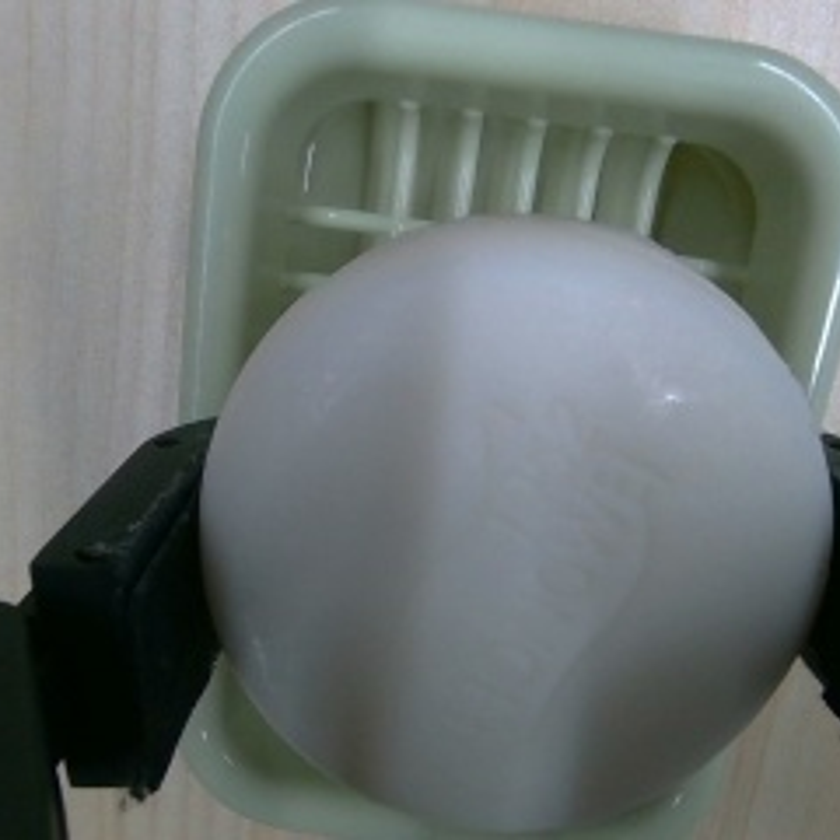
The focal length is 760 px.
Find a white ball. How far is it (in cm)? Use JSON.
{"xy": [516, 498], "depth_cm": 6.8}
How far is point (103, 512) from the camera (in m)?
0.074
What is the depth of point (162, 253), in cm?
13.0
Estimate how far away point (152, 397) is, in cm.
13.8
